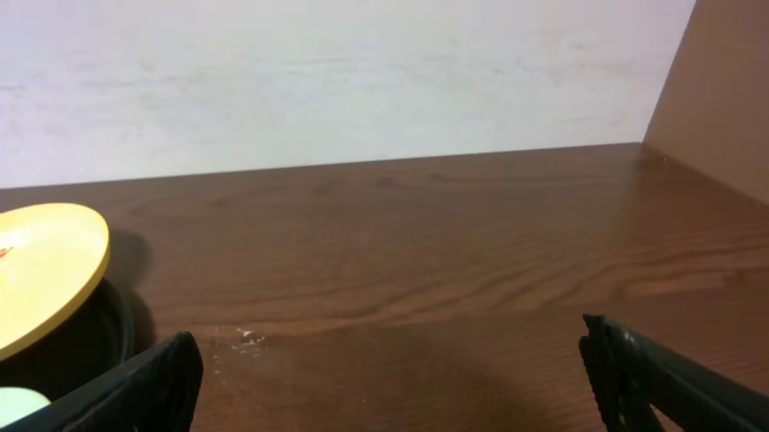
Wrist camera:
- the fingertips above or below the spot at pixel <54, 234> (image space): below
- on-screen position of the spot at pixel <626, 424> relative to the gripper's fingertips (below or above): below
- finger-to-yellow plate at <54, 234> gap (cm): 44
